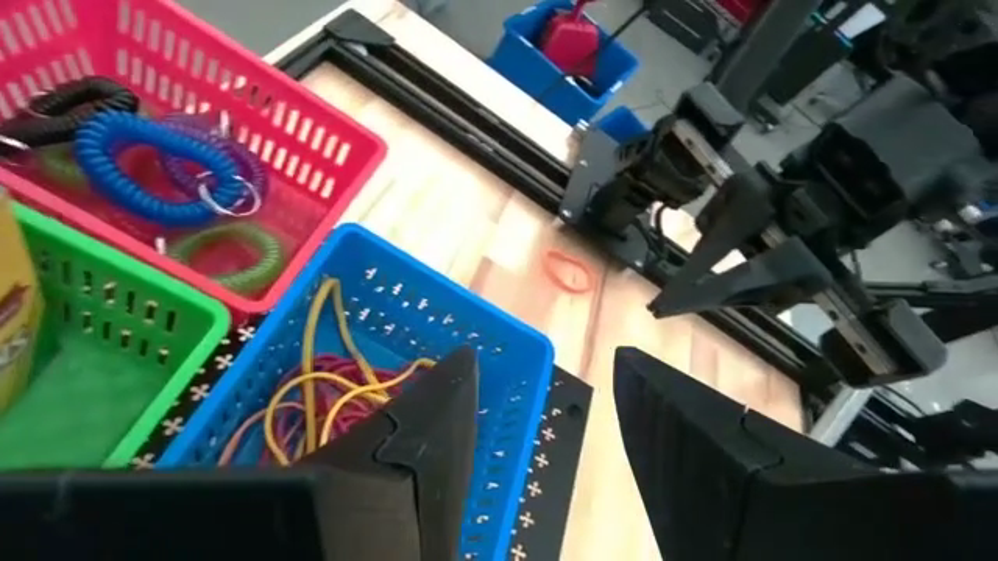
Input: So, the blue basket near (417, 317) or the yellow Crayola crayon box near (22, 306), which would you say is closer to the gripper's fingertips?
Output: The blue basket.
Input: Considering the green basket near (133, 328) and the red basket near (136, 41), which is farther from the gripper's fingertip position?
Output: The red basket.
